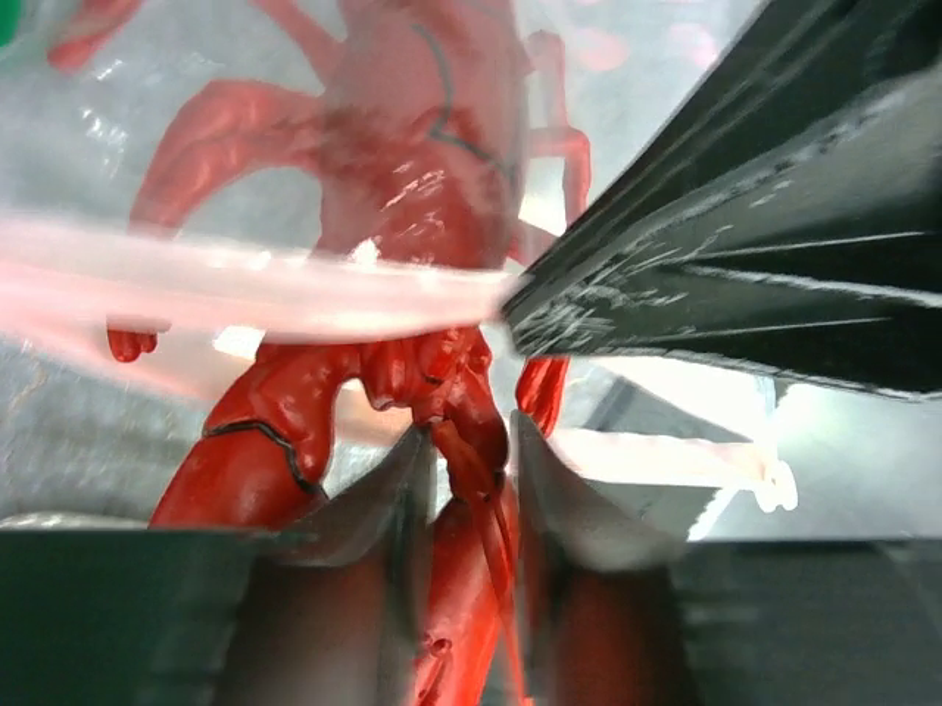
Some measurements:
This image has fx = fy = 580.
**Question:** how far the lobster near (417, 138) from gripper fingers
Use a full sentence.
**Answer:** Measured from the fingertips, the lobster near (417, 138) is 3 inches away.

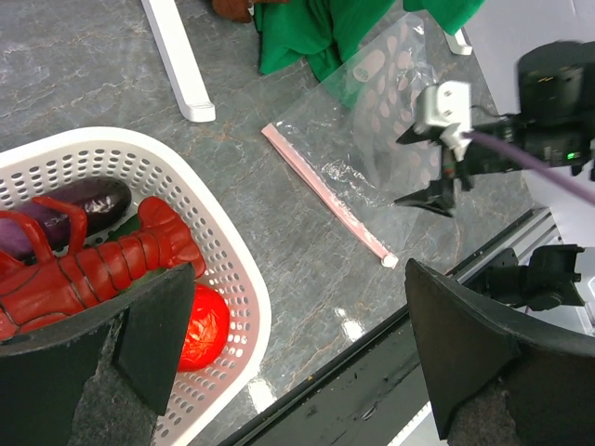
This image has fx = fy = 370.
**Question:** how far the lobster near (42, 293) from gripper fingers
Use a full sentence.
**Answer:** Measured from the fingertips, the lobster near (42, 293) is 7 inches away.

